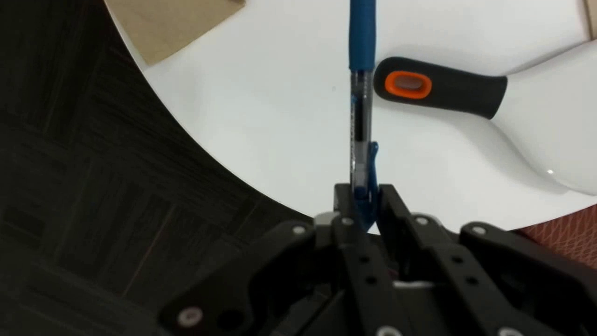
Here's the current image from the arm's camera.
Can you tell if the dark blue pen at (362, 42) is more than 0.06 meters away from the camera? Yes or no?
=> Yes
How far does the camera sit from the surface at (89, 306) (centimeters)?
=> 158.3
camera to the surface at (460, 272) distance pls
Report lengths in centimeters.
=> 9.2
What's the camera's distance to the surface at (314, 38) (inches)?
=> 11.6
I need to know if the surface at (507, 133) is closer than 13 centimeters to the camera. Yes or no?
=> No
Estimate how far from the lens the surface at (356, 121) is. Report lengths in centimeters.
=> 15.2
